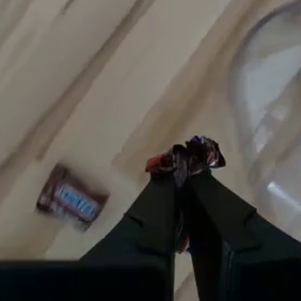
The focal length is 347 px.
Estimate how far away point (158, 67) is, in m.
0.245
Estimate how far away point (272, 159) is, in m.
0.245
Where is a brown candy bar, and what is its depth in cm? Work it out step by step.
Pixel: (68, 197)
Edges: (44, 184), (98, 214)
Apparent size = √((98 − 44)² + (214 − 184)²) = 62 px
Actual size ≈ 4.3 cm
Depth = focal length × actual size ÷ apparent size = 347 × 4.3 ÷ 62 = 24.1 cm
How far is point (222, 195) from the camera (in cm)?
8.5
